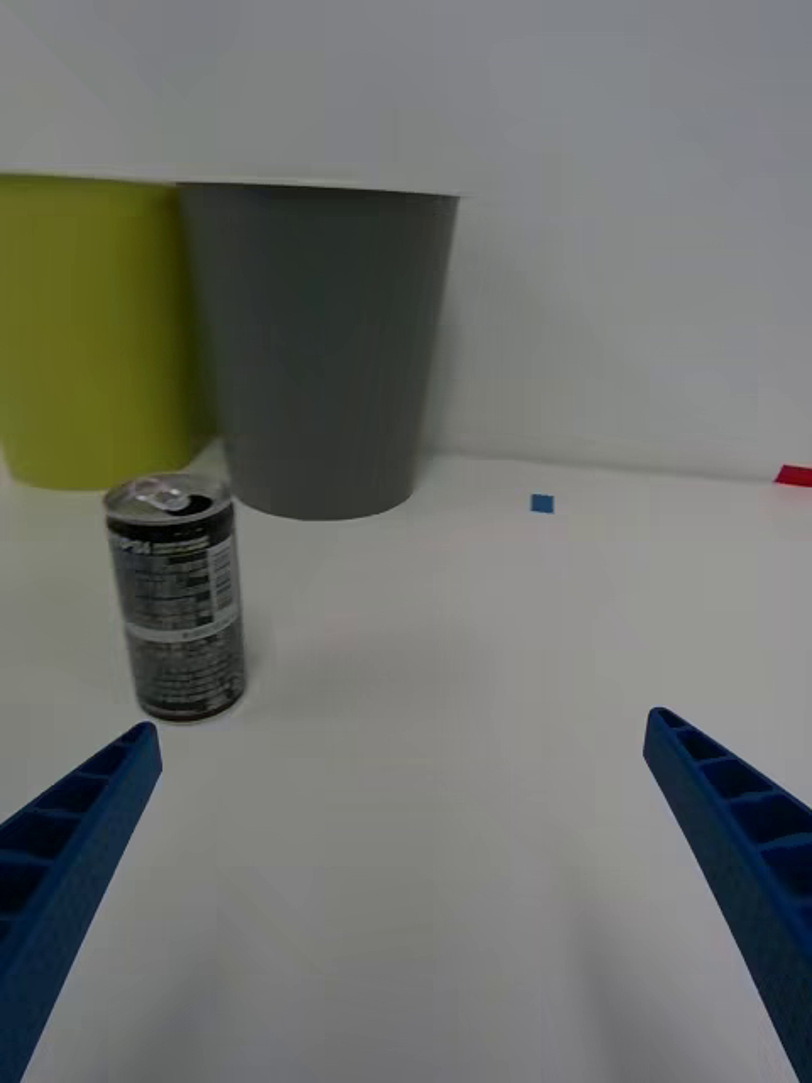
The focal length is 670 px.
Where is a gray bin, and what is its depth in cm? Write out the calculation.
Location: (323, 347)
Edge pixels: (300, 520), (319, 189)
Size in pixels = √((319 − 300)² + (520 − 189)²) = 332 px
Real size ≈ 22.7 cm
Distance from the camera = focal length × real size / size in pixels = 670 × 22.7 / 332 = 45.8 cm
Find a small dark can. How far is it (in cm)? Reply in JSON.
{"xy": [178, 598], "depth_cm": 27.2}
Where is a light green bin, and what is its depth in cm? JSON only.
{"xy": [93, 330], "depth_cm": 48.5}
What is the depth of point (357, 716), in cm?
31.4
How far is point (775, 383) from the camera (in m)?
0.591
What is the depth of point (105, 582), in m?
0.416
